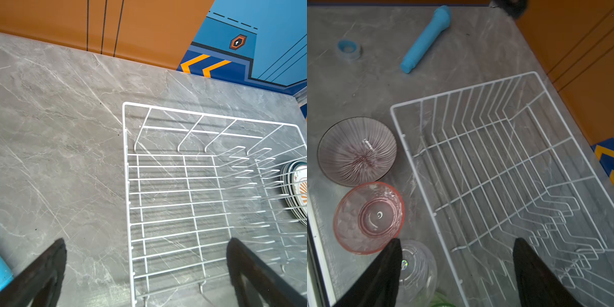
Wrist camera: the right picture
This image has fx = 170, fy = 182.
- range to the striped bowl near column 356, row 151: 33 cm
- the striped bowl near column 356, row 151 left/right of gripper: Left
